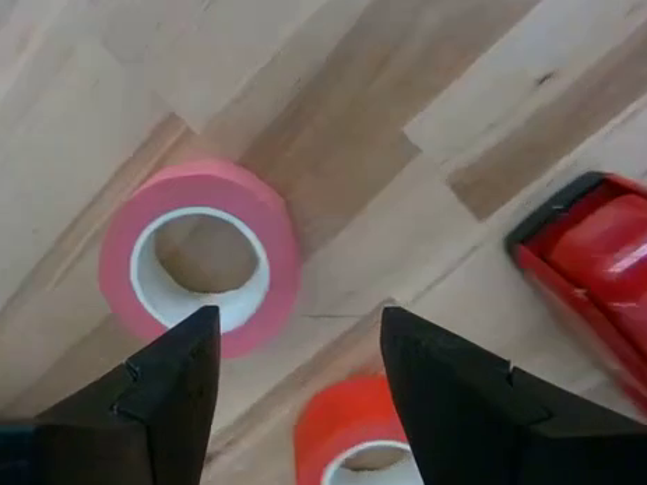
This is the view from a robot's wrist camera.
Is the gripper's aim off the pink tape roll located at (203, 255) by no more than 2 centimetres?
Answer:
No
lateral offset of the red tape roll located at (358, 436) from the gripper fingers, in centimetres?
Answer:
Probably 2.5 centimetres right.
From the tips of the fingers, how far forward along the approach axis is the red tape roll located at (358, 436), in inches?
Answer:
1.3 inches from the fingertips.
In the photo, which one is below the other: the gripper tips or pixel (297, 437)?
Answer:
Pixel (297, 437) appears below the gripper tips in the photo.
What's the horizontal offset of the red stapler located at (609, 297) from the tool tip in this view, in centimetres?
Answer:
Maybe 8.3 centimetres right.
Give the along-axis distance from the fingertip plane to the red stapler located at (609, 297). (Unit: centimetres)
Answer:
1.2 centimetres along the approach axis.
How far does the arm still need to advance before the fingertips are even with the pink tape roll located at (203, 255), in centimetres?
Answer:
Around 5.5 centimetres to go.
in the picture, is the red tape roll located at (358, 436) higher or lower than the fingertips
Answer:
In the picture, the red tape roll located at (358, 436) appears lower than the fingertips.
